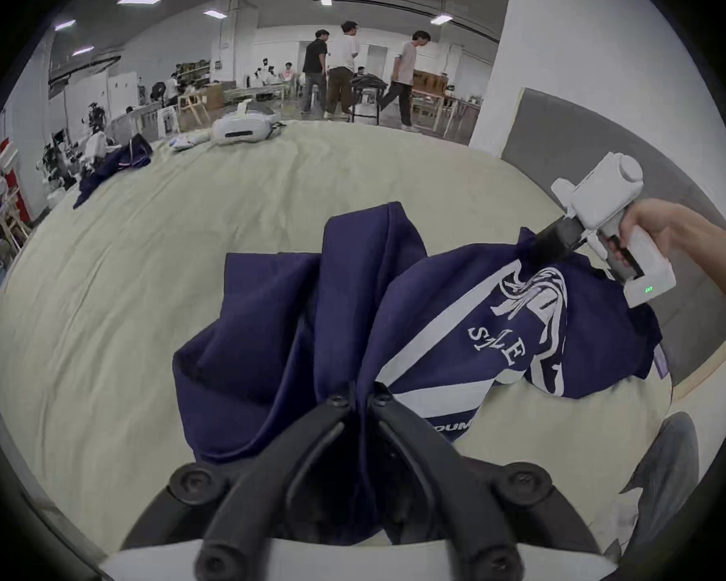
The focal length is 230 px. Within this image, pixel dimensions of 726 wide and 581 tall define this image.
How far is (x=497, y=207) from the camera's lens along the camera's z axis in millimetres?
405

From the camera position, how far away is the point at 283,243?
0.792 feet

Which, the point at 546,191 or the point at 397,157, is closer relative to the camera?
the point at 397,157

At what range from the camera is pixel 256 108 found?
0.460 meters

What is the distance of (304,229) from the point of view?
0.860ft

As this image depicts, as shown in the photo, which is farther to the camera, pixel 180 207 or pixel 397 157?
pixel 397 157

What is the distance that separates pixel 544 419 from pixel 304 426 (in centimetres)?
21.3

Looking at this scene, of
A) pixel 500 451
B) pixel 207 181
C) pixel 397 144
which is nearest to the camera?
pixel 500 451

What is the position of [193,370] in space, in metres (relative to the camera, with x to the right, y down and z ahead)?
(-0.109, 0.052, 0.119)

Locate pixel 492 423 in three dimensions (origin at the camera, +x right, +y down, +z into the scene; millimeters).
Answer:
(102, 105, 146)

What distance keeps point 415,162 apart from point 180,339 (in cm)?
55.0

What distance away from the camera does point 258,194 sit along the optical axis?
11.92 inches

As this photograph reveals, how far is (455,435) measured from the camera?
0.118 metres

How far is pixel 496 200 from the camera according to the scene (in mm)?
426

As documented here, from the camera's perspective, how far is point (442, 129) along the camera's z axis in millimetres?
3529

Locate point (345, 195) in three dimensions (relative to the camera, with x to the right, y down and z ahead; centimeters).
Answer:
(-2.6, -14.0, 32.5)

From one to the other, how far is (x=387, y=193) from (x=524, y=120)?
0.891 metres

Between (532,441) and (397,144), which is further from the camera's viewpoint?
(397,144)

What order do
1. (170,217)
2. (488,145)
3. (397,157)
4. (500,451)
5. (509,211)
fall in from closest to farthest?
(500,451), (170,217), (509,211), (397,157), (488,145)

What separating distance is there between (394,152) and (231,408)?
0.603m

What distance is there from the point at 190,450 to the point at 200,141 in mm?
769

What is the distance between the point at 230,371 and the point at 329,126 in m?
0.796

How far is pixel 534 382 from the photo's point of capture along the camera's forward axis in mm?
167
